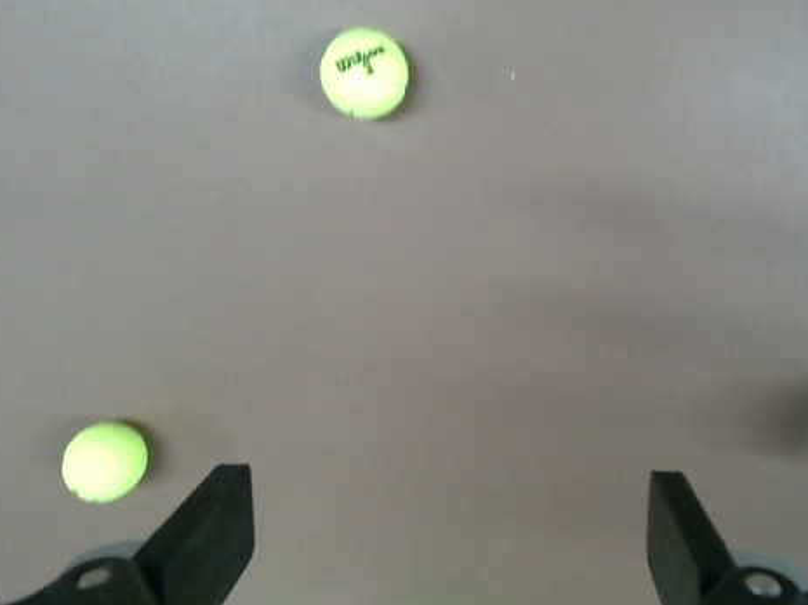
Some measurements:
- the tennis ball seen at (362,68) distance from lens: 51 centimeters
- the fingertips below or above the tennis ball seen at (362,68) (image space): below
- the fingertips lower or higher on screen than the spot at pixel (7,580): higher
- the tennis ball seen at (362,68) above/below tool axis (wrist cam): 17 centimeters up
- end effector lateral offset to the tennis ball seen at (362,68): 9 centimeters to the left
